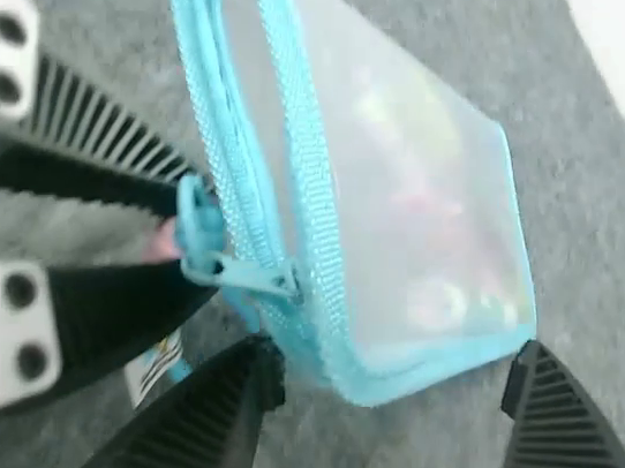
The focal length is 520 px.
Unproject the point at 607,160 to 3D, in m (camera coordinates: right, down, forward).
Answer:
(0.207, -0.051, 0.361)

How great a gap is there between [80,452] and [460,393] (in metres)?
0.172

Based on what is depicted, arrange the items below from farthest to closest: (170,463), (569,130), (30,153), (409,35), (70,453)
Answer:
(569,130) → (409,35) → (70,453) → (30,153) → (170,463)

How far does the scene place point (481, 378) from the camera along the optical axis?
0.266m

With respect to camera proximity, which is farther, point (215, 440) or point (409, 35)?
point (409, 35)

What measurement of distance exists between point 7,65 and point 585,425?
12.9cm

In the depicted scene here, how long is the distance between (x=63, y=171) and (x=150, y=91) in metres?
0.107

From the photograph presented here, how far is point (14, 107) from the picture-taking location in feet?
0.354

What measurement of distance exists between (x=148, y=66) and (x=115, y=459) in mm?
186

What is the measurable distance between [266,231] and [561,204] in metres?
0.272

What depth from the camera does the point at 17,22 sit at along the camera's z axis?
10.7 centimetres

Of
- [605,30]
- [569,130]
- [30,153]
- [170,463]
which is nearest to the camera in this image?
[170,463]

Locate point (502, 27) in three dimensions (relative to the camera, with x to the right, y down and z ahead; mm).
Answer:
(127, -139, 346)

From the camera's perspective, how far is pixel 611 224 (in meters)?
0.345

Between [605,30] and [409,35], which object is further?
[605,30]

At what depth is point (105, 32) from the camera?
22.5cm

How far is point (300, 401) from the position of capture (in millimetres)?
225

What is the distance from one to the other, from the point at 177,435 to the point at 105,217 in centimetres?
13.7

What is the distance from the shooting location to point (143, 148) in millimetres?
144

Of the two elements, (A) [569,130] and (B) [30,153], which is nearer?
(B) [30,153]

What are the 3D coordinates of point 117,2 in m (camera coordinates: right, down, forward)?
(-0.085, -0.101, 0.230)

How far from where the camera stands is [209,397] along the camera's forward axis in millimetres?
100

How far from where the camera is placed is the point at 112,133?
0.442 feet
